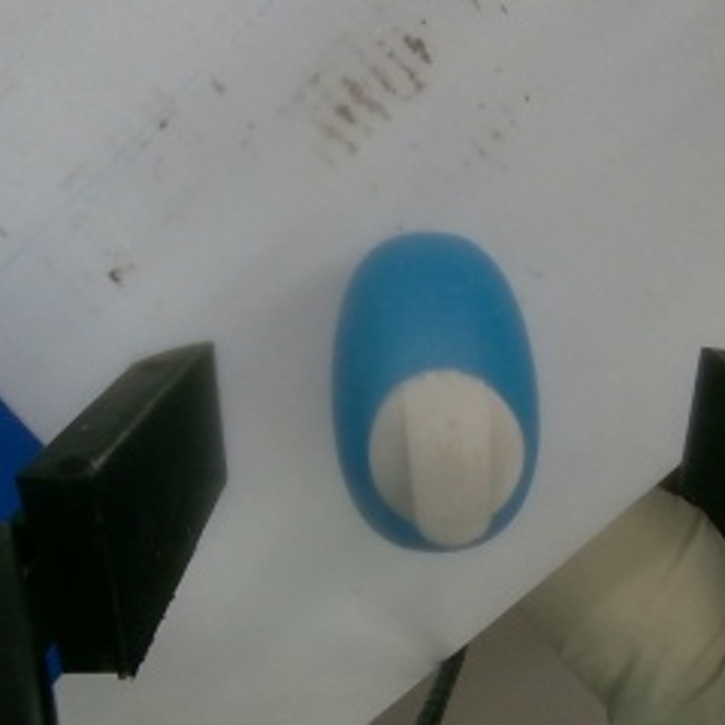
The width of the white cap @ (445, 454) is 3.3 cm.
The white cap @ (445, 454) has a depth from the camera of 13.0 cm.
